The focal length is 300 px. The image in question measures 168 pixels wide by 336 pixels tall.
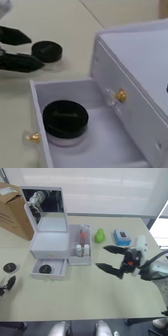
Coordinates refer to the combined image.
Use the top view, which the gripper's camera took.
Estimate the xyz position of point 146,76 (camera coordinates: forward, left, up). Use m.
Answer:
(0.301, -0.059, 0.008)

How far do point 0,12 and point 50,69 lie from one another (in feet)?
0.430

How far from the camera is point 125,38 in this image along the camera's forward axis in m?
0.365

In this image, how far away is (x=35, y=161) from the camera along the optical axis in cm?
34.7

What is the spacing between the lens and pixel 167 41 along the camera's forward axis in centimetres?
36.8

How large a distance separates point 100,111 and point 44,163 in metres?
0.126

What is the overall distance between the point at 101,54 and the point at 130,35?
0.046m

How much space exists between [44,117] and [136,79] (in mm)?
119

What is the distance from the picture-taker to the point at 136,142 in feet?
1.008

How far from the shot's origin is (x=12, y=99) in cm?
42.3

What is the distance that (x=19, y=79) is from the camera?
46.4 cm

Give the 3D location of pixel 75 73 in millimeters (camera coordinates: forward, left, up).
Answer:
(503, 14, 18)

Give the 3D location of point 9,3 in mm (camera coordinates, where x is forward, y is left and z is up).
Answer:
(417, 106, 115)

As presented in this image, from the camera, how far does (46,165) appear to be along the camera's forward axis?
0.975 feet

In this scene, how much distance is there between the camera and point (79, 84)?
1.298 ft

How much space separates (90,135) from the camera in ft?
1.247
